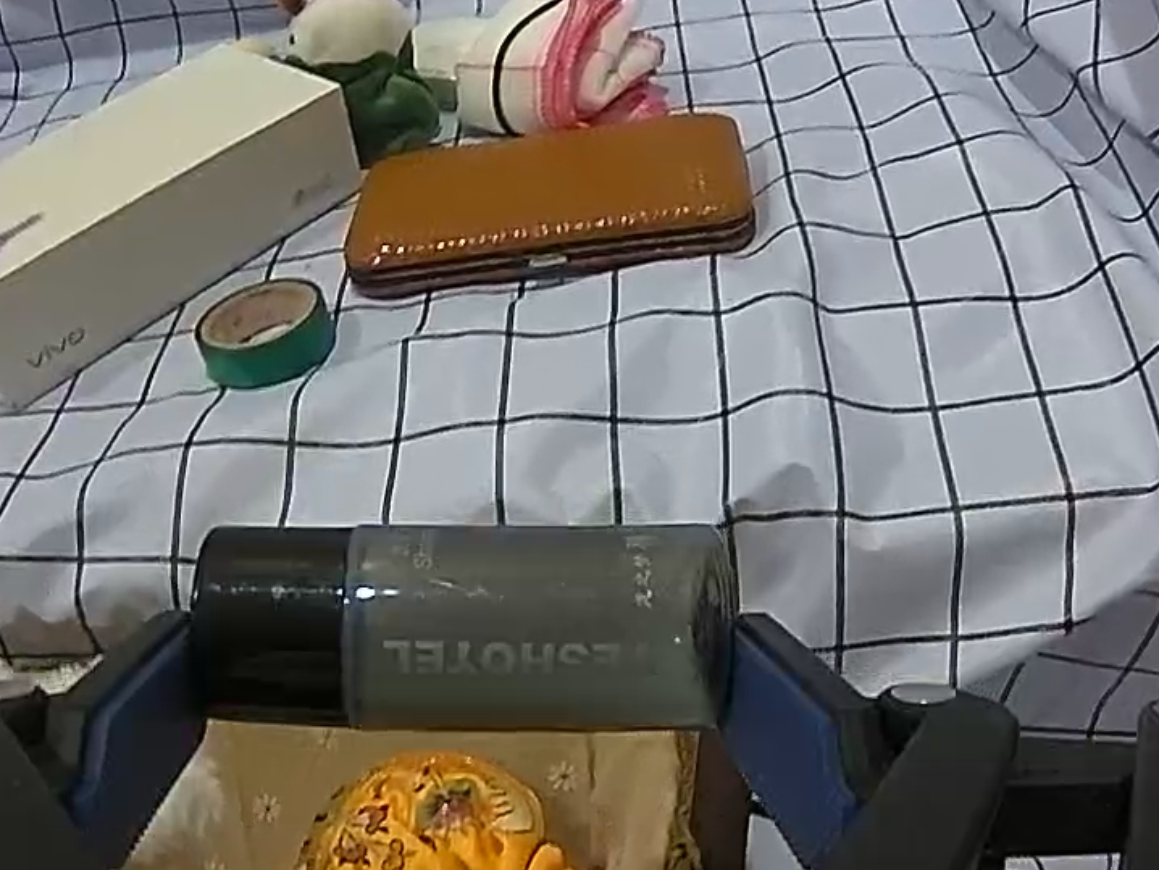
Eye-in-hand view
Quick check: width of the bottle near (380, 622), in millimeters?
Approximately 23 millimeters

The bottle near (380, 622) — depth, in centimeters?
Approximately 13.1 centimeters

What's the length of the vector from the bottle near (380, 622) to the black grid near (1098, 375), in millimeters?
Approximately 290 millimeters

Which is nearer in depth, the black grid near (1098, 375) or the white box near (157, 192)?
The black grid

